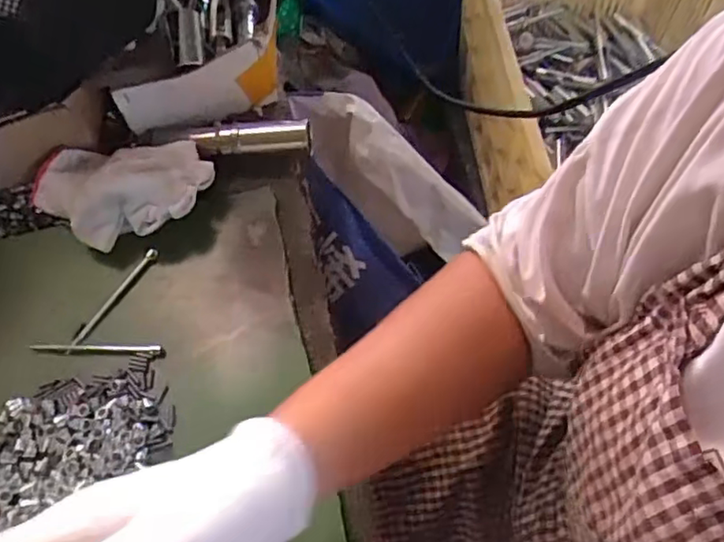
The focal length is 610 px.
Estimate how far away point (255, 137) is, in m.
0.46
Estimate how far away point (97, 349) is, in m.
0.40
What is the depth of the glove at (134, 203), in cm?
43.6
